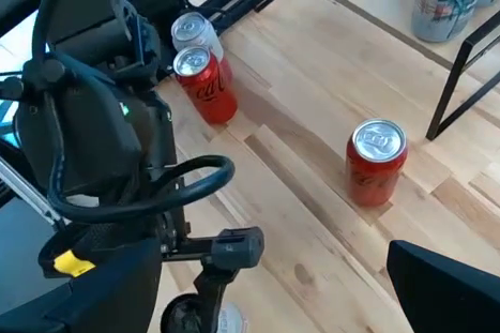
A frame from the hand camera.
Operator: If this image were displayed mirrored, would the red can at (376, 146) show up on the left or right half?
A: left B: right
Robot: A
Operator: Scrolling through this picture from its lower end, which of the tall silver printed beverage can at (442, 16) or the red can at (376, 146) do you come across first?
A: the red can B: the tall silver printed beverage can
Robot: A
